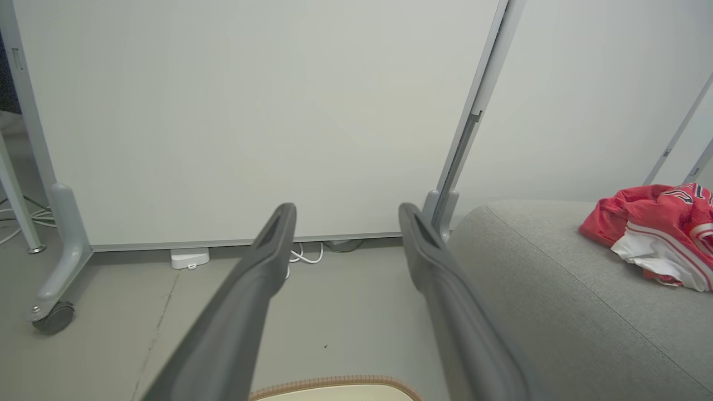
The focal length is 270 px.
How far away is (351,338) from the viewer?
62.0 centimetres

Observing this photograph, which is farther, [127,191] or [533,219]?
[127,191]

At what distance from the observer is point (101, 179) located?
1.855 ft

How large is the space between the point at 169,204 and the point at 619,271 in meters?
0.888

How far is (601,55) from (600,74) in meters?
0.061

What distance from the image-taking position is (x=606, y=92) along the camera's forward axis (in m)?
0.866

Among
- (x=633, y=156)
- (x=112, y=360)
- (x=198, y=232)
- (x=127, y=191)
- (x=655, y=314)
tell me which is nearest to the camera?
(x=655, y=314)

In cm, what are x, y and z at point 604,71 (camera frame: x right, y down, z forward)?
(77.8, -38.6, 81.9)

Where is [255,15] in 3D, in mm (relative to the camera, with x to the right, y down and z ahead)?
(-197, -345, 516)

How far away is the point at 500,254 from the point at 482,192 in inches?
18.44

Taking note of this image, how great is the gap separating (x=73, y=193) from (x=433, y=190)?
917 millimetres

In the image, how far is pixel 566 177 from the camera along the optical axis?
1021mm

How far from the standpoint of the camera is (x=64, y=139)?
51.1cm

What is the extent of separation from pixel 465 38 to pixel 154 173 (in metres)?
0.800

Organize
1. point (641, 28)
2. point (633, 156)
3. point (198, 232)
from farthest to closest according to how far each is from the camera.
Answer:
point (633, 156)
point (641, 28)
point (198, 232)

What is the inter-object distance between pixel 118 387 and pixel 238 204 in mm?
413

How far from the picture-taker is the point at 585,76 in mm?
811

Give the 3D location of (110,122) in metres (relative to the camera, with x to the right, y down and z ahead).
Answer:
(-0.494, -0.143, 0.524)

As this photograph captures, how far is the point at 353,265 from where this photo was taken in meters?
0.842

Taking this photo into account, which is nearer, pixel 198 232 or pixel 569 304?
pixel 569 304

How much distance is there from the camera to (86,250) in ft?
2.000

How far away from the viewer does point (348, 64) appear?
611 mm

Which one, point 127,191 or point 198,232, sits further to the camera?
point 198,232
